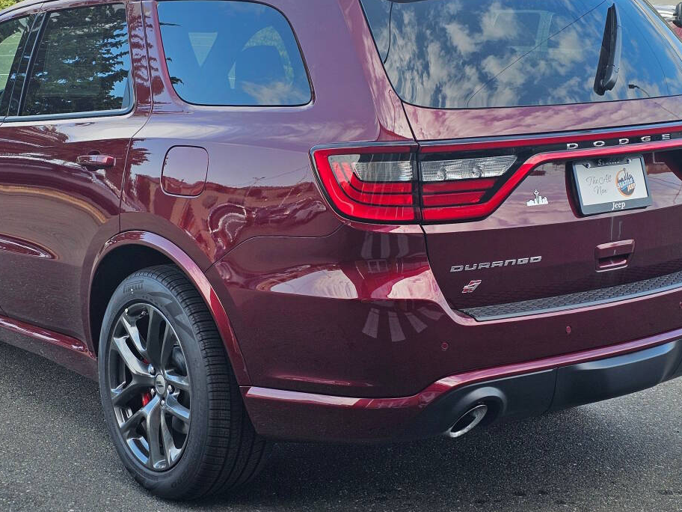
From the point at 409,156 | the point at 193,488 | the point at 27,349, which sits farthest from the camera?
the point at 27,349

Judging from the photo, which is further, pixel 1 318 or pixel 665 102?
pixel 1 318

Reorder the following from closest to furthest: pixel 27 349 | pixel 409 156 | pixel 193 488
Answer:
1. pixel 409 156
2. pixel 193 488
3. pixel 27 349

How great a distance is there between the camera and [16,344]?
4.79 metres

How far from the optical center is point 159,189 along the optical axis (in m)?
3.70

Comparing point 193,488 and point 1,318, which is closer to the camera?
point 193,488

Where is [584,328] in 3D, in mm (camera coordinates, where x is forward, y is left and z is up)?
(3435, -729, -216)

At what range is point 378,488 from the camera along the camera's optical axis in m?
4.00

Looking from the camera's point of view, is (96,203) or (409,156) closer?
(409,156)

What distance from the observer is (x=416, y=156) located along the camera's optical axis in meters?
3.18

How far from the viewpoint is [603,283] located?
352cm

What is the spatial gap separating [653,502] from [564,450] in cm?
52

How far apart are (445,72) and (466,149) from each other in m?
0.26

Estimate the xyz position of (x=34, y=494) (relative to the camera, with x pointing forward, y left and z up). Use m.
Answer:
(3.93, 1.07, -0.83)

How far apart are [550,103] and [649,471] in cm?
150

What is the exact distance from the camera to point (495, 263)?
3286mm

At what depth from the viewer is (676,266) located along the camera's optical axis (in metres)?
3.76

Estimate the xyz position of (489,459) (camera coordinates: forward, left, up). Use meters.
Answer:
(4.26, -0.55, -0.76)

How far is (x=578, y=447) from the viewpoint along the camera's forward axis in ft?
14.4

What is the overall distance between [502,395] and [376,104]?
915 millimetres

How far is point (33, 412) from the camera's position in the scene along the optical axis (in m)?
4.81

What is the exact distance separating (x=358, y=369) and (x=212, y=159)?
2.71 ft

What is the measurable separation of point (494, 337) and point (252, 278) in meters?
0.73
